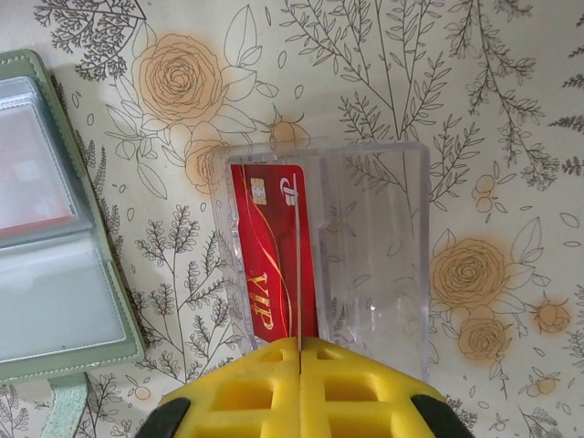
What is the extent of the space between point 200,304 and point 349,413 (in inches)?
5.76

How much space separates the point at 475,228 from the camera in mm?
181

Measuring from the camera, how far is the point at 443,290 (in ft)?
0.624

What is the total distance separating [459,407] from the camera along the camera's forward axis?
210 millimetres

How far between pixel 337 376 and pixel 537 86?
0.552 feet

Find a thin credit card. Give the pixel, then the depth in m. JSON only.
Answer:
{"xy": [297, 274], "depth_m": 0.139}

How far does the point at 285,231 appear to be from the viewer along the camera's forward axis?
13.8cm

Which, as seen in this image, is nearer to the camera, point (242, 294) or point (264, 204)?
point (264, 204)

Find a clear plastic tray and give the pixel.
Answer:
(374, 246)

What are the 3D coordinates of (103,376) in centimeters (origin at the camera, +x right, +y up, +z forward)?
(-10.9, -9.0, 20.2)

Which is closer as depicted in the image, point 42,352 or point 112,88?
point 112,88

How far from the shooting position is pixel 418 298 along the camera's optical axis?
19.1cm

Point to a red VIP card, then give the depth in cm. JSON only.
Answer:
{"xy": [265, 246], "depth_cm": 15.1}

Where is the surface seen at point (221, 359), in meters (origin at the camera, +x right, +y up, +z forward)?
(-0.041, -0.079, 0.200)

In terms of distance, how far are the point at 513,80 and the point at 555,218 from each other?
2.89 inches

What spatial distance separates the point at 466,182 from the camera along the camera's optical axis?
175mm

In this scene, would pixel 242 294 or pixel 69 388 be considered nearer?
pixel 242 294

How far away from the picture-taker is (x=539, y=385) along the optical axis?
20.6 centimetres

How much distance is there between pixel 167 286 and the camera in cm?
18.8

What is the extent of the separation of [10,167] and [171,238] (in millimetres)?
77
